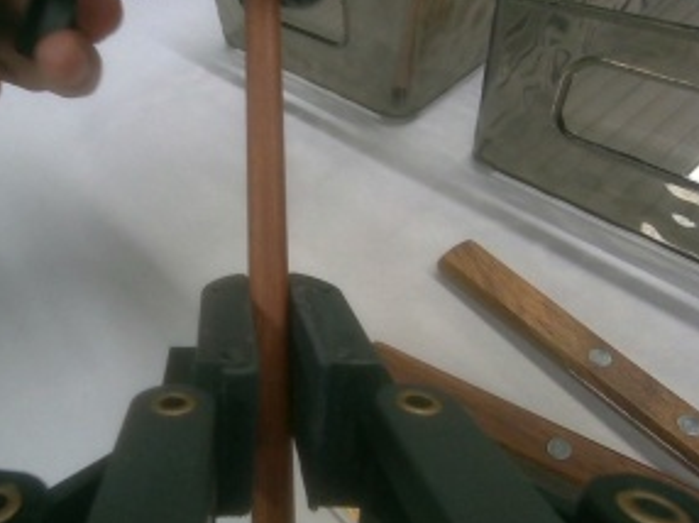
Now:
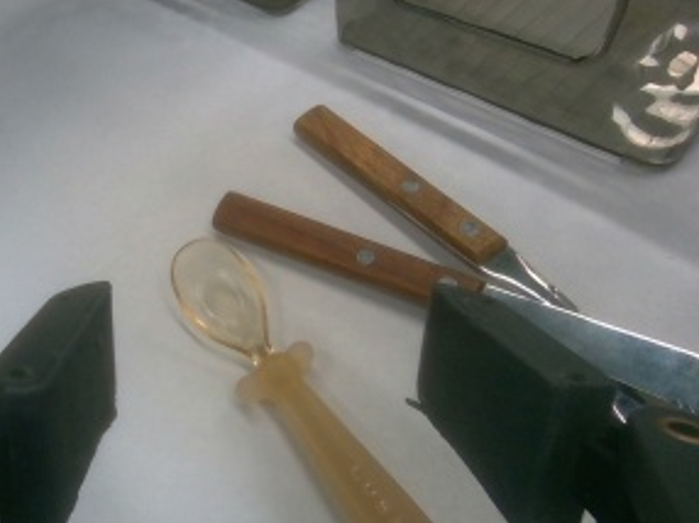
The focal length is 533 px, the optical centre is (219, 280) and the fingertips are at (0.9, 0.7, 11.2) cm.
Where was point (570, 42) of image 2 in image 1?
out of view
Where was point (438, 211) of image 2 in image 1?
[644, 396]
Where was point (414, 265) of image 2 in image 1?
[626, 468]
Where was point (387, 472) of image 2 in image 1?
out of view
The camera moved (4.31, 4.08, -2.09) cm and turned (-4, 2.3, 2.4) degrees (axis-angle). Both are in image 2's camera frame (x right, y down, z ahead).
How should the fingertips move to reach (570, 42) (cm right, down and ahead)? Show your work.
Same point in image 1: out of view, so can't triangulate
Depth ≈ 17.2 cm
Right of the camera ≈ 11.5 cm
Down from the camera ≈ -7.8 cm
Offset = (right, down, depth) - fingertips = (11.5, -7.8, 17.2) - (0.9, 0.7, 11.2) = (10.6, -8.5, 6.0) cm
Between the fingers? no
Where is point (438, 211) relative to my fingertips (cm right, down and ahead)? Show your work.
Same point in image 1: (644, 396)
Lens distortion: small
With the camera's turn undone = (644, 396) rotated by (4, -2.3, -2.4) degrees = (609, 338)
Shift in x = 609 - 438 = 171 px
Pixels from centre = 609 - 219 = 390 px
Depth = (focal length × move right - pixels from centre × move ahead) / shift = (533 × 4.31 - 390 × (-2.09)) / 171 = (2297.23 - (-815.1)) / 171 = 3112.33 / 171 = 18.2 cm
Right of the camera = (x - centre x) × depth / focal length = (438 - 219) × 18.2 / 533 = 7.5 cm
Down from the camera = (y - centre y) × depth / focal length = (211 - 280) × 18.2 / 533 = -2.4 cm
Offset = (right, down, depth) - fingertips = (7.5, -2.4, 18.2) - (0.9, 0.7, 11.2) = (6.6, -3.1, 7.0) cm
Between the fingers? no
